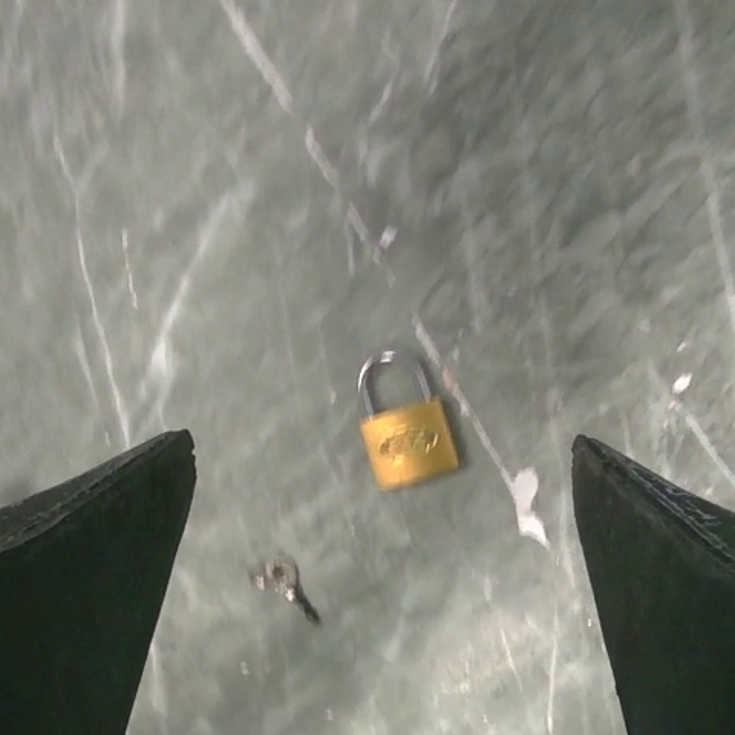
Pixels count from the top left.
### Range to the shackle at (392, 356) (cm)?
29.6 cm from the camera.

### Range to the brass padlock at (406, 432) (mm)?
It's roughly 283 mm from the lens.

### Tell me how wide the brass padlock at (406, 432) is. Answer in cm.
I'd say 3.7 cm.

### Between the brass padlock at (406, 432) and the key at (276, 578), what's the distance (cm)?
Looks like 9.3 cm.

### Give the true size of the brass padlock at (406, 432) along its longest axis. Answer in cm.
6.0 cm end to end.

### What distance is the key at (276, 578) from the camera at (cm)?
The key at (276, 578) sits about 30.2 cm away.

